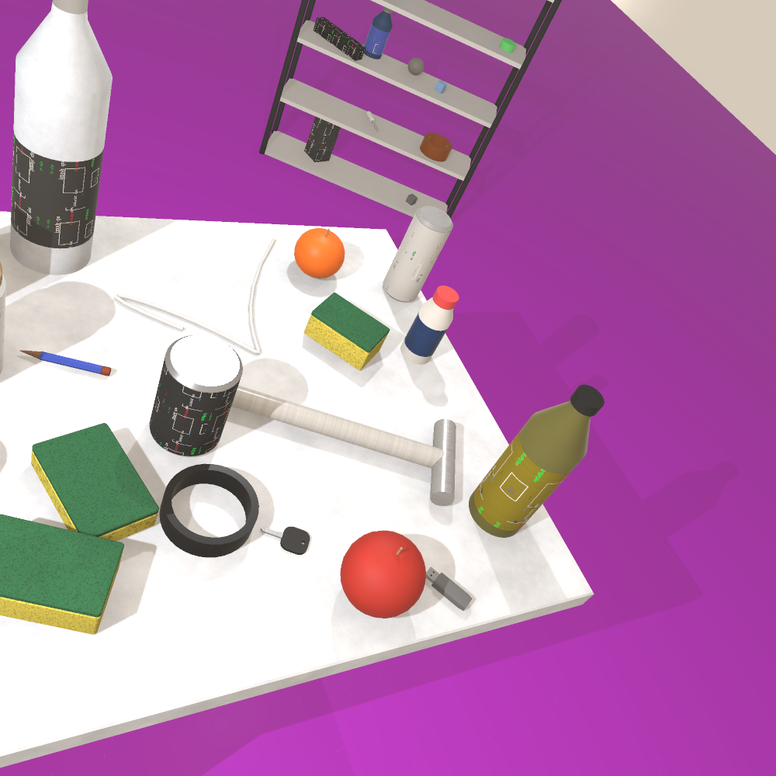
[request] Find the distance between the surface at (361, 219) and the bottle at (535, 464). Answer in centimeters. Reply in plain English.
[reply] Best guess: 218.6 centimeters.
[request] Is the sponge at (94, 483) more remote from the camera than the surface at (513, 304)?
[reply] no
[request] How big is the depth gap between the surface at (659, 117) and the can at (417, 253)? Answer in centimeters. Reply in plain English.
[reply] The surface at (659, 117) is farther by 374.0 centimeters.
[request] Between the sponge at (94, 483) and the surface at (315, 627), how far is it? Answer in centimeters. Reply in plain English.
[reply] approx 24.2 centimeters
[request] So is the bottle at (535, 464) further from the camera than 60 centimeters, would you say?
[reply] yes
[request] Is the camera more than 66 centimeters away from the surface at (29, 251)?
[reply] yes
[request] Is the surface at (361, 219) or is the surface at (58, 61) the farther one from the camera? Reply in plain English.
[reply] I think the surface at (361, 219).
